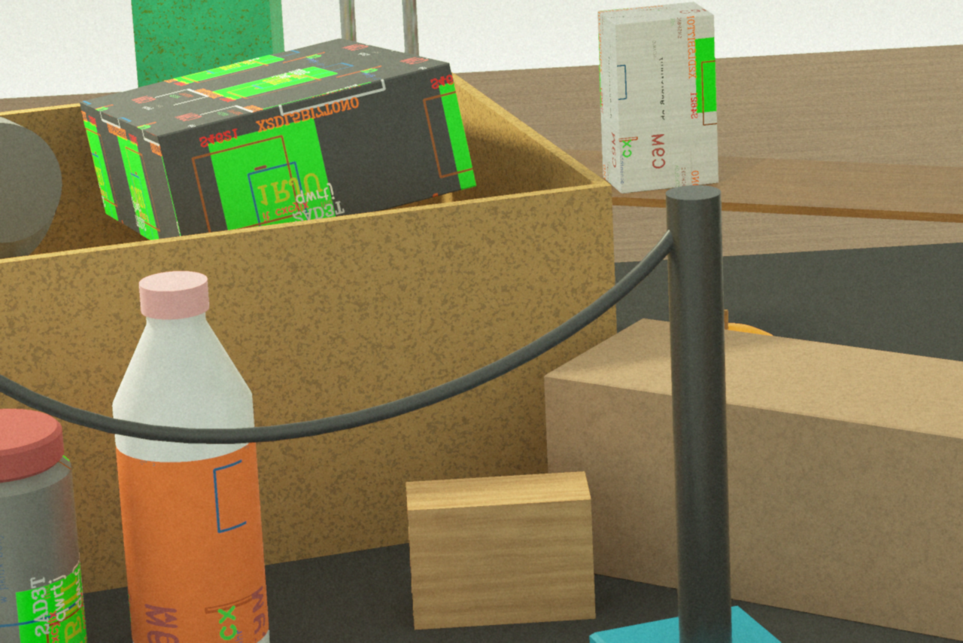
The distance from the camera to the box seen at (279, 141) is 1.60 m.
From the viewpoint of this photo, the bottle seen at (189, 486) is 1.43 m away.
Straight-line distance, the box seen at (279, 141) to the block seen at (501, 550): 0.24 m.
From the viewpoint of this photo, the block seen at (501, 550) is 1.50 m away.
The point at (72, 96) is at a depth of 6.18 m.
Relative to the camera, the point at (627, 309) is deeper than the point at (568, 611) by 0.46 m.
